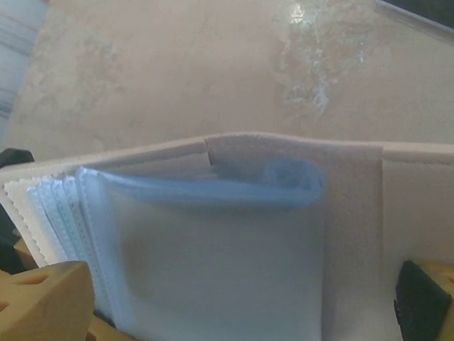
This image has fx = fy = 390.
Locate the blue inner sleeves and estimate the distance from the camera (centimeters). Answer: <216, 270>, 10.0 cm
